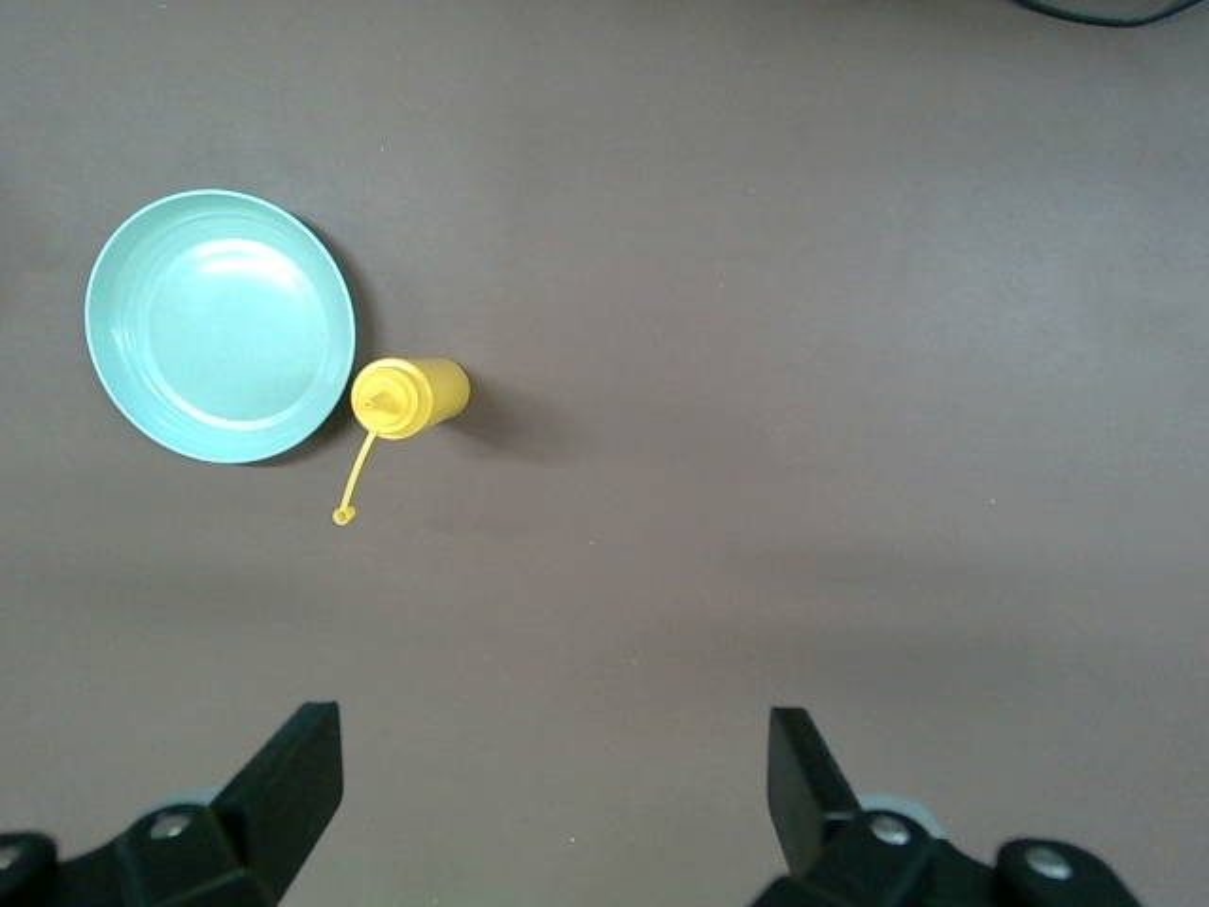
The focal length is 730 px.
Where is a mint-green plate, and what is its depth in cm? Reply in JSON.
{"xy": [220, 325], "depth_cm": 55.2}
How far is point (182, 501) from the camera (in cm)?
58.0
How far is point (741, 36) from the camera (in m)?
0.530
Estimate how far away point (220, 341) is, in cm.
55.4
